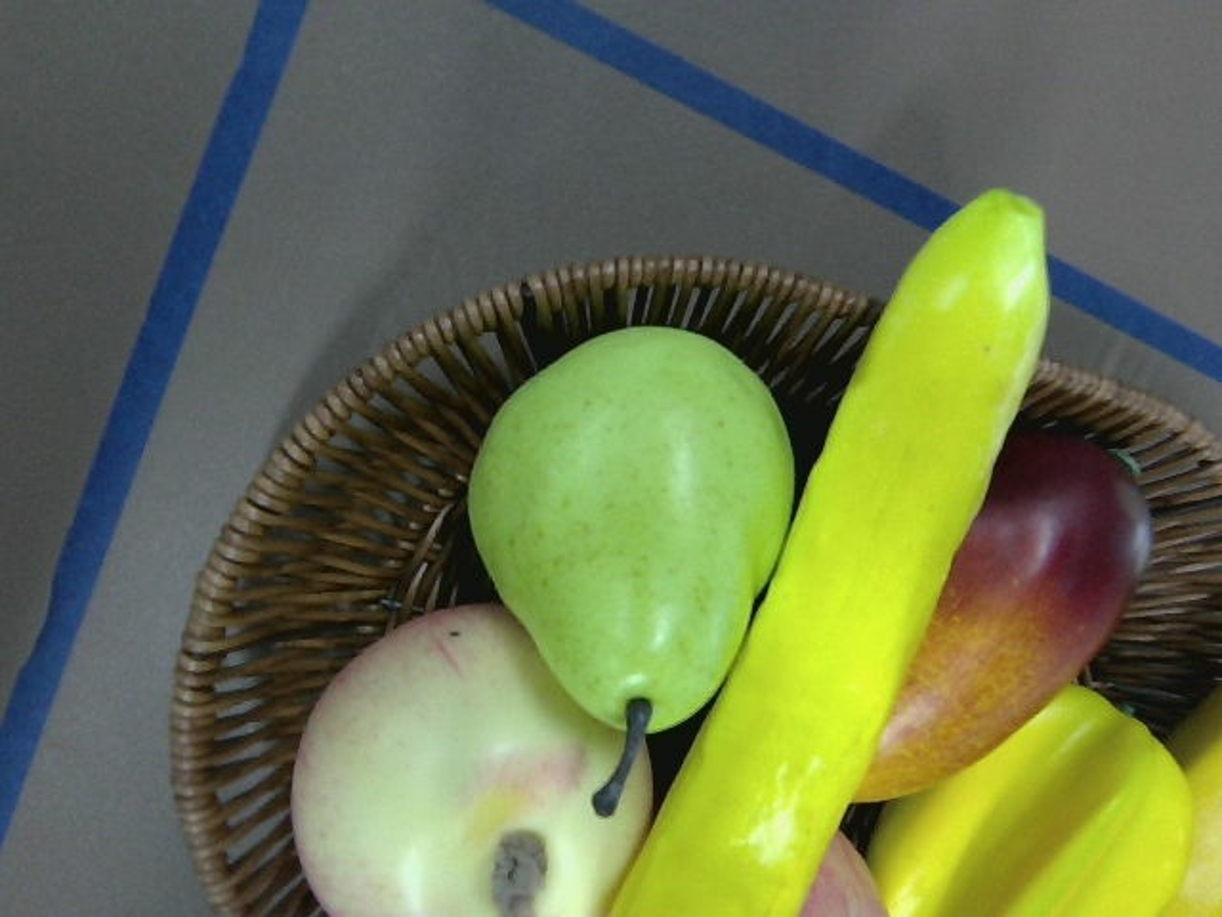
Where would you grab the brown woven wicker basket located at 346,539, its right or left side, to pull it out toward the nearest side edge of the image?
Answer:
Left
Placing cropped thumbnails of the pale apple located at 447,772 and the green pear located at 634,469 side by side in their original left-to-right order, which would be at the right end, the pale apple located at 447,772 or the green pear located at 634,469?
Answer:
The green pear
